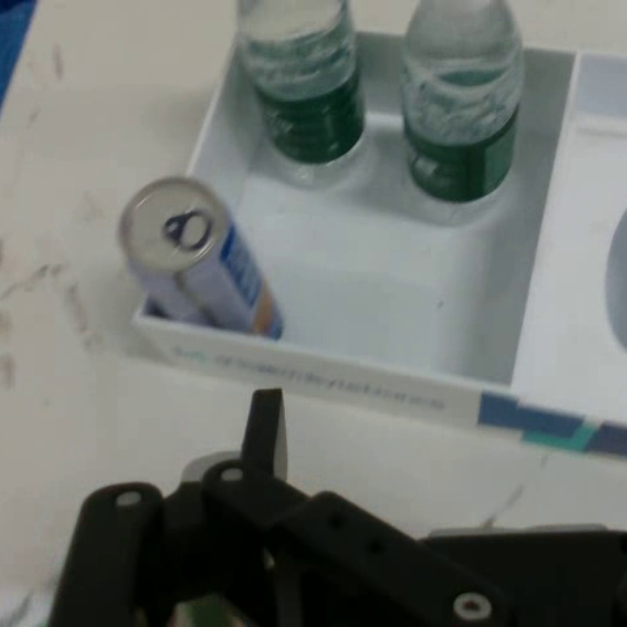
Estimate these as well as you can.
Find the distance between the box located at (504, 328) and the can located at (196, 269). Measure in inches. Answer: 7.6in
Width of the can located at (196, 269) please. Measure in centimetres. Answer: 5.3cm
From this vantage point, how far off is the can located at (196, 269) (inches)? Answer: 13.9in
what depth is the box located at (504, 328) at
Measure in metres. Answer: 0.455m
